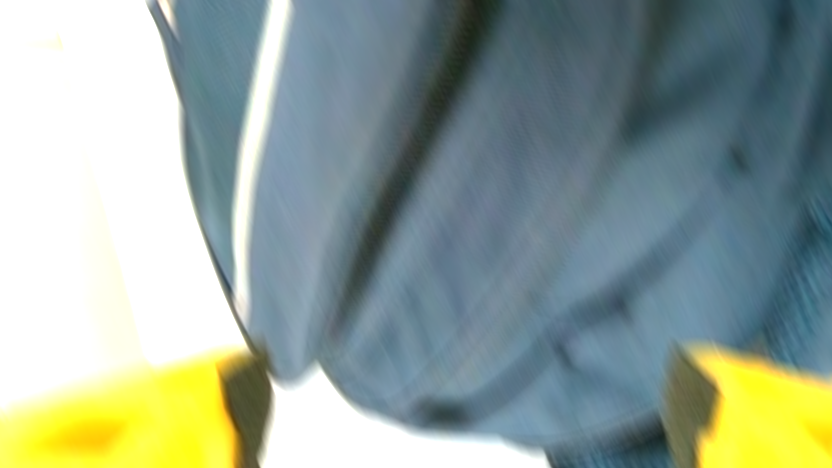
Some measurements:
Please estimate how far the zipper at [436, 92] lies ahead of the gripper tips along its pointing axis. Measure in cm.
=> 5.8 centimeters
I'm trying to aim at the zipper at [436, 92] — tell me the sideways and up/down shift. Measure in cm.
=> Left: 0.8 centimeters and up: 2.7 centimeters
